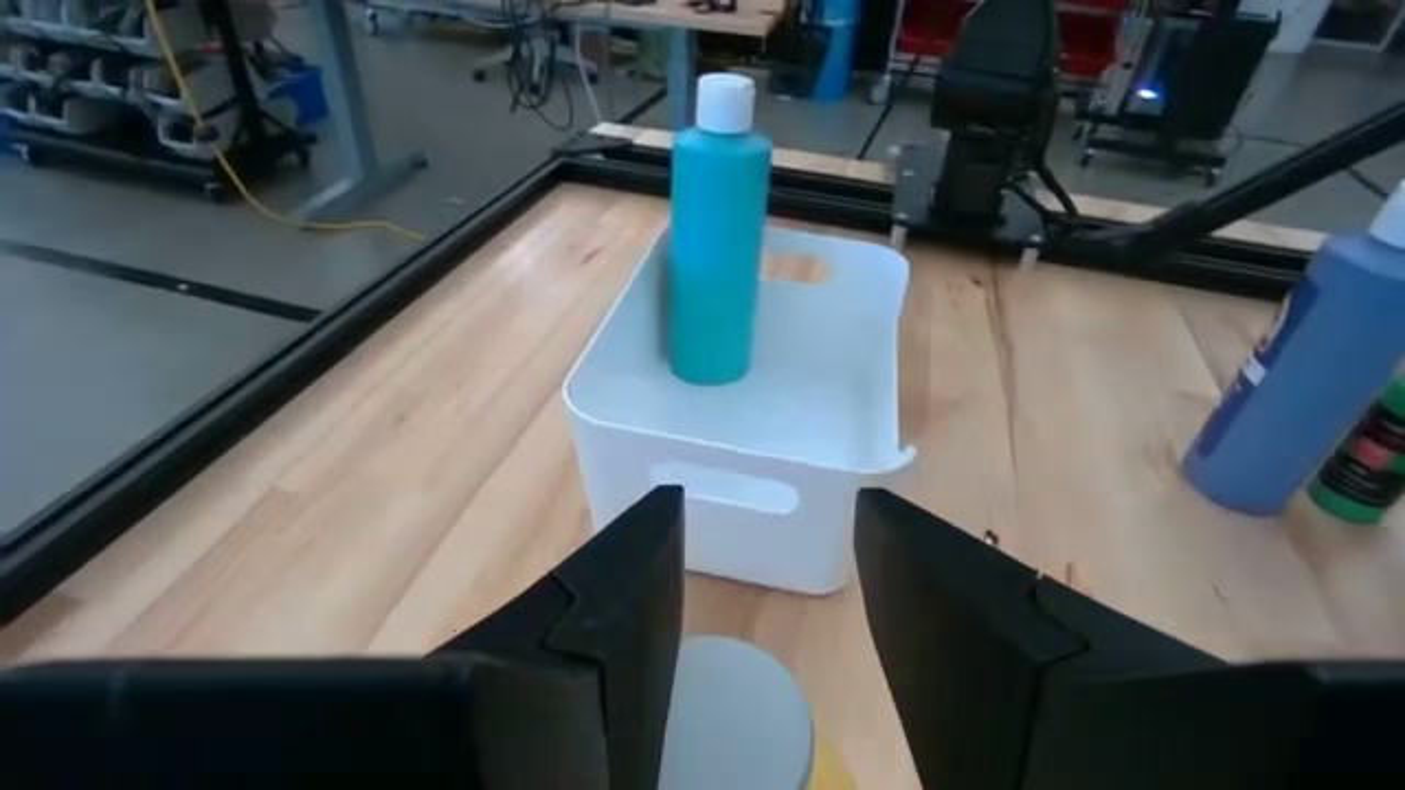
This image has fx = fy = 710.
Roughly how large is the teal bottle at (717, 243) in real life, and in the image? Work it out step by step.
Physical size ~ 16.3 cm
Endpoints: (712, 383), (725, 72)
Apparent size = sqrt((725 - 712)**2 + (383 - 72)**2) = 311 px
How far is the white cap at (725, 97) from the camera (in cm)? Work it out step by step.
Physical size ~ 2.7 cm
Endpoints: (725, 73), (725, 132)
Apparent size = 132 - 73 = 59 px
Distance = focal length * physical size / apparent size = 710 * 2.7 / 59 = 32.5 cm
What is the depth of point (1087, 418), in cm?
42.3
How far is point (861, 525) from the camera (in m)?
0.101
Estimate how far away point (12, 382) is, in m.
1.663
